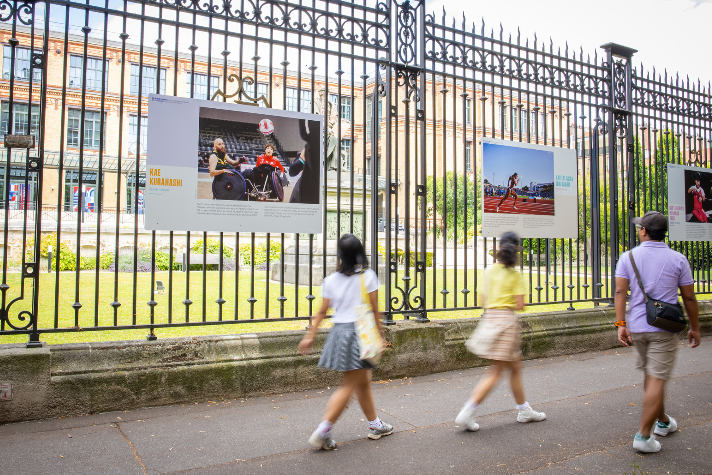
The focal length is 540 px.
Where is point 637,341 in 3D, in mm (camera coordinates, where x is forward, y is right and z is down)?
(4025, 2107, 775)

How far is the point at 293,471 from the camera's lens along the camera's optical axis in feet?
11.6

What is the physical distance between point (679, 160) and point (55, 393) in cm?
948

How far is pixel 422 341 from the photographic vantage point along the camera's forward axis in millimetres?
6070

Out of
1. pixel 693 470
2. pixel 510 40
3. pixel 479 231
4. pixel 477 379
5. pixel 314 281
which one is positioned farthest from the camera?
pixel 479 231

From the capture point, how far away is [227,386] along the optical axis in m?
5.10

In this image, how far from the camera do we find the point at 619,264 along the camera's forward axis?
13.4 feet

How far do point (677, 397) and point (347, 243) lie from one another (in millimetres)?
3813

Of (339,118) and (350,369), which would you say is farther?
(339,118)

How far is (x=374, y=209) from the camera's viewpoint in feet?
19.7

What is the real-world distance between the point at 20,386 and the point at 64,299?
6.62 m

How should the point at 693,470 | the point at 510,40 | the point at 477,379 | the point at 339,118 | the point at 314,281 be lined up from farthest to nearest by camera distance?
the point at 314,281, the point at 510,40, the point at 477,379, the point at 339,118, the point at 693,470

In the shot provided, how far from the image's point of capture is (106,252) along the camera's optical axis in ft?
70.4

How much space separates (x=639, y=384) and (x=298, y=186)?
13.8ft

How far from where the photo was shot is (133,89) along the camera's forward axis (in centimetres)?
3179

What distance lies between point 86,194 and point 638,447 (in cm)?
2780

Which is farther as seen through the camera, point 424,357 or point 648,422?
point 424,357

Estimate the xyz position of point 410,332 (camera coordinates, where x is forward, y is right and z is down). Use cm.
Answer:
(599, 60, 105)

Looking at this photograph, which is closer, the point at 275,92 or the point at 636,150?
the point at 636,150

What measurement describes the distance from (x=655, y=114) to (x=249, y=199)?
272 inches

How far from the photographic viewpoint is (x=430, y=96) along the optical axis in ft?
80.5

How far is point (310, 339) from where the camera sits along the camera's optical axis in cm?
396

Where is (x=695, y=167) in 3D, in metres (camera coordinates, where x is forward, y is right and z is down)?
(9.26, 5.88, -1.22)
